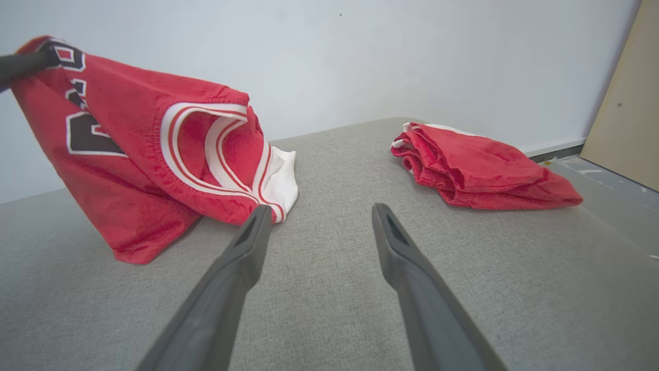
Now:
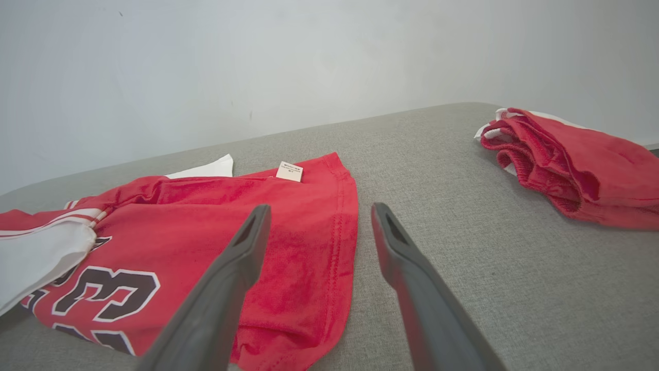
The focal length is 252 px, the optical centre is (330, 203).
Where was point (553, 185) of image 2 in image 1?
[438, 181]
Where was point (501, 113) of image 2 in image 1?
[407, 127]
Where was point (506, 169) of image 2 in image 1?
[410, 171]
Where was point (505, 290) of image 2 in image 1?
hidden
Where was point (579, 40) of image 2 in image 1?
[486, 62]
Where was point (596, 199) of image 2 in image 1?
[463, 188]
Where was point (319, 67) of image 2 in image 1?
[264, 89]
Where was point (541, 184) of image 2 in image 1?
[429, 180]
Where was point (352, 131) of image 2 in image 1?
[292, 145]
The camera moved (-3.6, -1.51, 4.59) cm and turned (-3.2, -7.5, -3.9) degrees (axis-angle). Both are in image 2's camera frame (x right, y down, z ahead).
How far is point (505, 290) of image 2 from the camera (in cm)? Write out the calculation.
In image 1: hidden, so can't triangulate
Depth ≈ 17.0 cm
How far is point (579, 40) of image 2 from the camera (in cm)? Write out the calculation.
In image 1: (486, 62)
Lens distortion: too large to triangulate
Depth ≈ 53.7 cm
